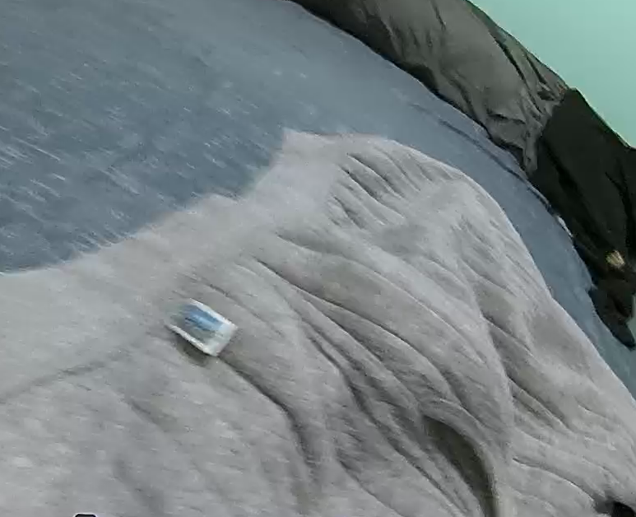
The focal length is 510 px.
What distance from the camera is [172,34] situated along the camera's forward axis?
41.5cm

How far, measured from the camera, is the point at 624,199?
83.3 centimetres

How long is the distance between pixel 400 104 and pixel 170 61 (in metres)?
0.360

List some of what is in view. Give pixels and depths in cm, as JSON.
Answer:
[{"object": "grey sweater", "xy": [299, 423], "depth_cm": 14.1}]

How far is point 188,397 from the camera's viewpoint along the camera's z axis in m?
0.132

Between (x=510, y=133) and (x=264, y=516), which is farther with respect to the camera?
(x=510, y=133)

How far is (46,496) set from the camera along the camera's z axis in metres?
0.097

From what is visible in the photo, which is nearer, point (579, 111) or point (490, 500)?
point (490, 500)

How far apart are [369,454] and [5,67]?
10.76 inches

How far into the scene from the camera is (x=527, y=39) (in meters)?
1.022

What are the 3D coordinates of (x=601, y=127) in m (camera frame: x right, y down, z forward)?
(0.566, -0.291, 0.872)

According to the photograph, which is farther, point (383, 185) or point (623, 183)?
point (623, 183)

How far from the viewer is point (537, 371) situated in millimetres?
215

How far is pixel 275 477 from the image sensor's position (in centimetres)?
13.1

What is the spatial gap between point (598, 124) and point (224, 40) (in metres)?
0.758

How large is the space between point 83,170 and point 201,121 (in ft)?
0.365

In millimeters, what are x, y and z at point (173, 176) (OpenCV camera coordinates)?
(-68, -41, 236)

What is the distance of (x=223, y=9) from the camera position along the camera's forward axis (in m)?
0.586
